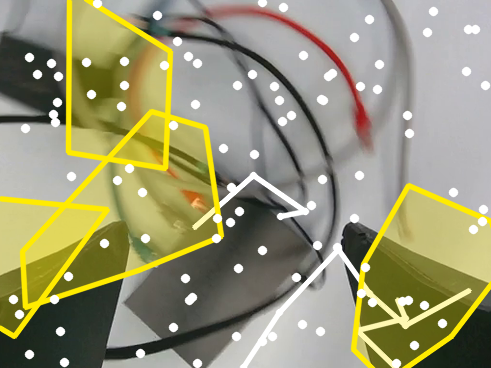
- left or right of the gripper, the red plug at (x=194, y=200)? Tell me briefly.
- For the red plug at (x=194, y=200), it's left.
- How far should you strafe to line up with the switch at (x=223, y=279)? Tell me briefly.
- Just about 0.8 centimetres left.
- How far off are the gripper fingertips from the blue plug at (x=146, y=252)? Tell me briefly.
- 23.6 centimetres, roughly.
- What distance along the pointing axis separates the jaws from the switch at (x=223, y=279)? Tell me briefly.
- 6.7 centimetres ahead.
